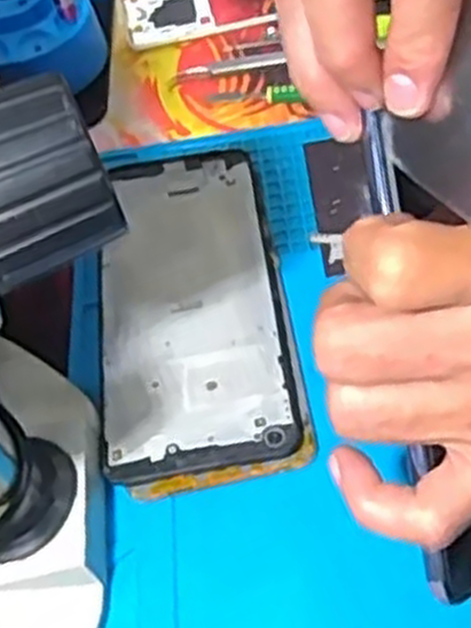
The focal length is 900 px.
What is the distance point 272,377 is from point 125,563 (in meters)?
0.09

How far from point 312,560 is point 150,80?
0.924 ft

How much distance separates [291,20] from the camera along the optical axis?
249 mm

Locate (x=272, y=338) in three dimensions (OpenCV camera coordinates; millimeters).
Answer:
(15, 10, 372)

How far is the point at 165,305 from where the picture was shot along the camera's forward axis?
1.276 ft

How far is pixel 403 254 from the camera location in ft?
0.74

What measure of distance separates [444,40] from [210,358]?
179mm

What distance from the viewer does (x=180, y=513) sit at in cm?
34.5

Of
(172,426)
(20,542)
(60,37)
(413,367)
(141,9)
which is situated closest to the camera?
(413,367)

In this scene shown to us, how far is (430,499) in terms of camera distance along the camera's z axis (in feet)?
0.83

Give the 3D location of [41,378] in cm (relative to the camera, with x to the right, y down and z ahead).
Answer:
(-7.7, 2.5, 37.8)

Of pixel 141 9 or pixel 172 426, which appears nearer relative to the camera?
pixel 172 426

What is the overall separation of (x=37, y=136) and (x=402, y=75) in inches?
3.92

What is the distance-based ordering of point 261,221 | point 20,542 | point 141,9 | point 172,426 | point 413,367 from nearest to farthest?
1. point 413,367
2. point 20,542
3. point 172,426
4. point 261,221
5. point 141,9

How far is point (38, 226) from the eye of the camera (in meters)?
0.23

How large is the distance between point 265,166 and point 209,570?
19.4cm

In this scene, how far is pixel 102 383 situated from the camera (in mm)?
372

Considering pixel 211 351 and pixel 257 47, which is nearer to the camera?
pixel 211 351

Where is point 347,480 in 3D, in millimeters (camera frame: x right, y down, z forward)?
(33, 47, 265)

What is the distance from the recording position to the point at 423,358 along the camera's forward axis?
23.8 centimetres

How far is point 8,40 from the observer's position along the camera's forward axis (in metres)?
0.46

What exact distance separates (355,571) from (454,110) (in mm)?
167

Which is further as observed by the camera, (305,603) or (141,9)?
(141,9)
